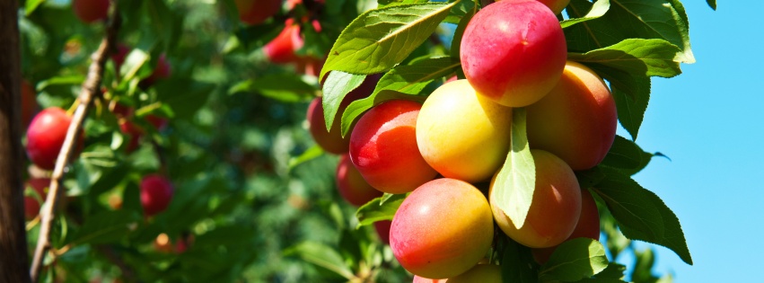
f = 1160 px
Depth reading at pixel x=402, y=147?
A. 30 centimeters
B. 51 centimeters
B
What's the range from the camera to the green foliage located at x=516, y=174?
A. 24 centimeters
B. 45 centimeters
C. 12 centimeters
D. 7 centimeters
B
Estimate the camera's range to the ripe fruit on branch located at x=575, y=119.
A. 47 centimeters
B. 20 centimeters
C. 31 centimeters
A
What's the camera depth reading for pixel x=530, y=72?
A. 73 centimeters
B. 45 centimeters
B
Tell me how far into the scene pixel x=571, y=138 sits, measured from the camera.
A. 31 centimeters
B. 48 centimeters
B
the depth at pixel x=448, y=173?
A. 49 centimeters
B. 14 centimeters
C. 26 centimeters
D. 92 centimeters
A
